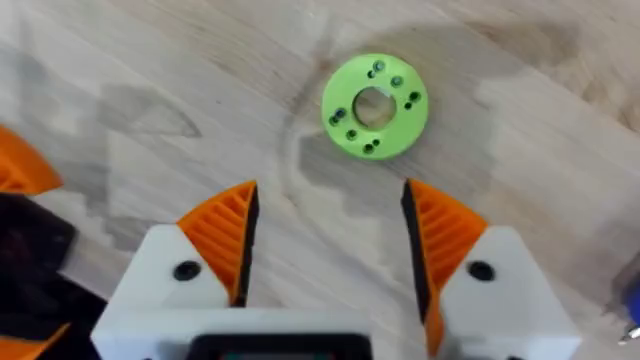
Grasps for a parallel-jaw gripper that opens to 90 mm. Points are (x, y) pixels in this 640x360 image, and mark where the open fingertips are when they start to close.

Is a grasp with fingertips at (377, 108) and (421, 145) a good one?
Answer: Yes

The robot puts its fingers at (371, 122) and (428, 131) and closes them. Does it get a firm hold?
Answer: No

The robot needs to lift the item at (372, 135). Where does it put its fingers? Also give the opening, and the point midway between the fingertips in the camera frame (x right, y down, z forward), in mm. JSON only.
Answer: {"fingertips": [[370, 163], [373, 111]], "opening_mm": 48, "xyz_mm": [43, -33, 328]}

